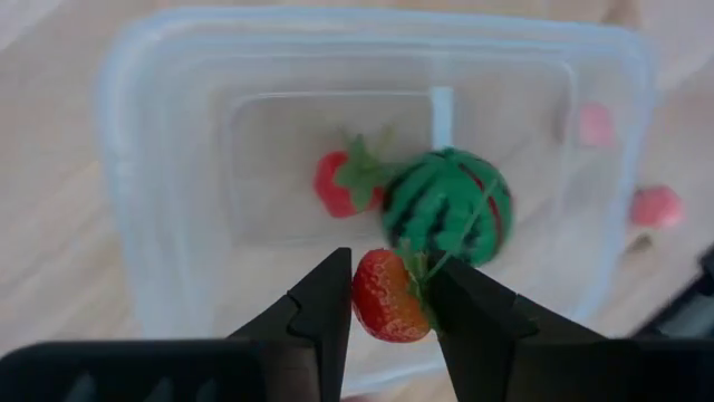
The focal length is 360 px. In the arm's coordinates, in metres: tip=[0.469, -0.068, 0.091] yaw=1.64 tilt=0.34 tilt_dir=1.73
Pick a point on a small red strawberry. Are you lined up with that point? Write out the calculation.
Small red strawberry: at (387, 295)
Spot straight below the gripper: (393, 266)
Error right in the picture ~ -0.008 m
Error up in the picture ~ 0.001 m
Picture right, in the arm's axes = (cos(yaw), sin(yaw)) = (cos(1.64), sin(1.64)) = (-0.069, 0.998)
Picture up, in the arm's axes = (-sin(yaw), cos(yaw)) = (-0.998, -0.069)
Move = error right * picture right + error up * picture up = -0.008 * (-0.069, 0.998) + 0.001 * (-0.998, -0.069) = (0.000, -0.008) m
Goal = tip + move = (0.469, -0.068) + (0.000, -0.008) = (0.469, -0.076) m
Distance to move = sqrt(0.000**2 + (-0.008)**2) = 0.008 m
Lined up (within 0.02 m)? 0.008 < 0.02, so yes
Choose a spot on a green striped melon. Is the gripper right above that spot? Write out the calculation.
Green striped melon: at (446, 219)
Spot straight below the gripper: (393, 266)
Error right in the picture ~ 0.041 m
Error up in the picture ~ -0.003 m
Picture right, in the arm's axes = (cos(yaw), sin(yaw)) = (cos(1.64), sin(1.64)) = (-0.069, 0.998)
Picture up, in the arm's axes = (-sin(yaw), cos(yaw)) = (-0.998, -0.069)
Move = error right * picture right + error up * picture up = 0.041 * (-0.069, 0.998) + (-0.003) * (-0.998, -0.069) = (0.000, 0.041) m
Goal = tip + move = (0.469, -0.068) + (0.000, 0.041) = (0.469, -0.027) m
Distance to move = sqrt(0.000**2 + 0.041**2) = 0.041 m
Lined up (within 0.02 m)? 0.041 >= 0.02, so no
